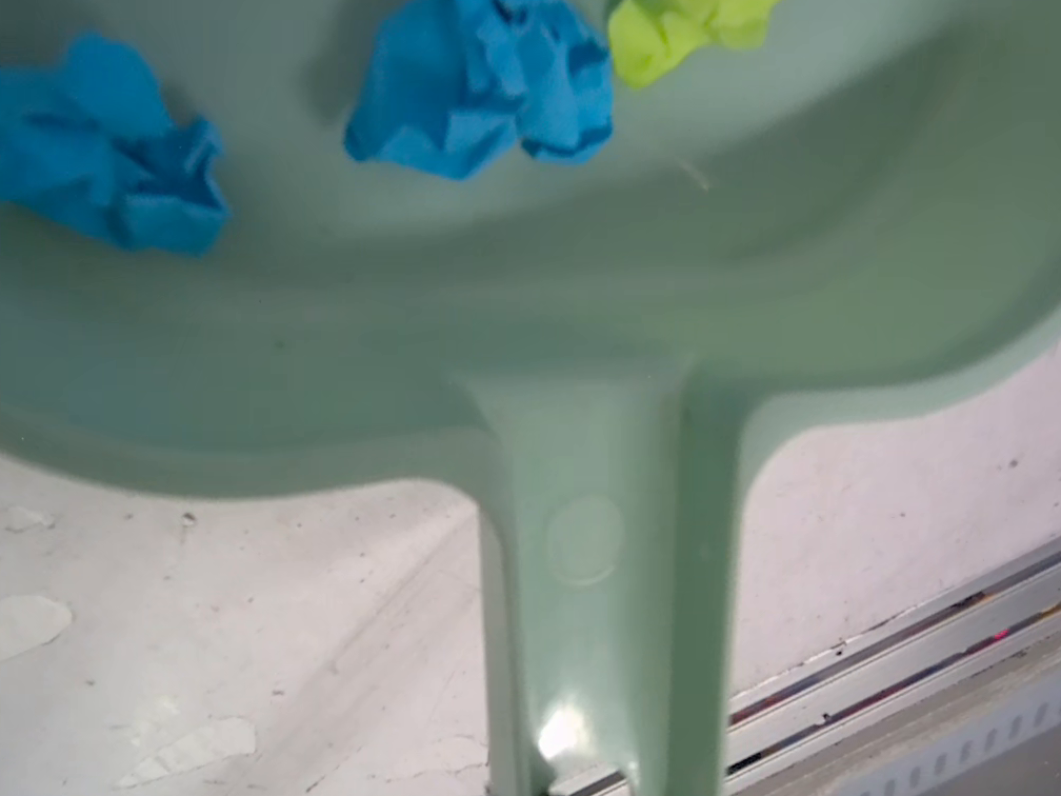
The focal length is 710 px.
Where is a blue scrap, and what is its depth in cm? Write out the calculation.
Pixel: (487, 74)
Edges: (383, 24), (610, 69)
Size in pixels = √((610 - 383)² + (69 - 24)²) = 231 px
Actual size ≈ 2.5 cm
Depth = focal length · actual size / size in pixels = 710 · 2.5 / 231 = 7.7 cm
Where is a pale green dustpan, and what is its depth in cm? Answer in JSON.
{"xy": [866, 201], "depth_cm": 10.1}
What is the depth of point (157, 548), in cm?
11.9
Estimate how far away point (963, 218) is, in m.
0.092
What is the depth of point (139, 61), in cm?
7.0
